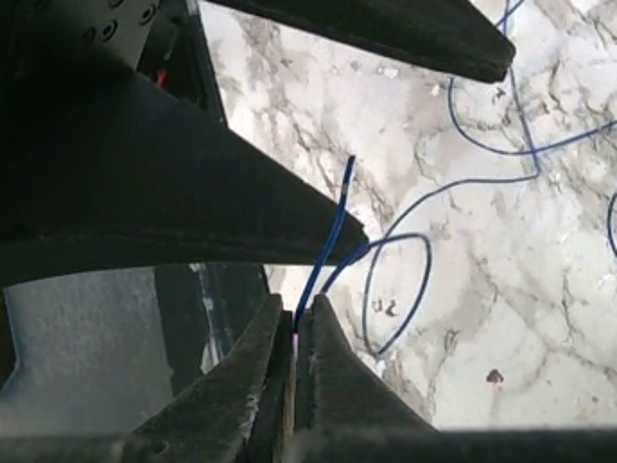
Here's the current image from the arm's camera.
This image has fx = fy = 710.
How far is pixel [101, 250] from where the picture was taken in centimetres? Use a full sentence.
Along the camera's viewing axis, pixel [101, 250] is 15.0 cm out.

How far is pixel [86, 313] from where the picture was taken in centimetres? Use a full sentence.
Along the camera's viewing axis, pixel [86, 313] is 69.4 cm out.

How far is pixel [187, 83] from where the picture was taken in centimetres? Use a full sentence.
Along the camera's viewing axis, pixel [187, 83] is 62.1 cm out.

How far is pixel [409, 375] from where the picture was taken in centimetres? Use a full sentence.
Along the camera's viewing axis, pixel [409, 375] is 39.5 cm out.

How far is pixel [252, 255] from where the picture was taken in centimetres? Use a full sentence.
Along the camera's viewing axis, pixel [252, 255] is 16.5 cm out.

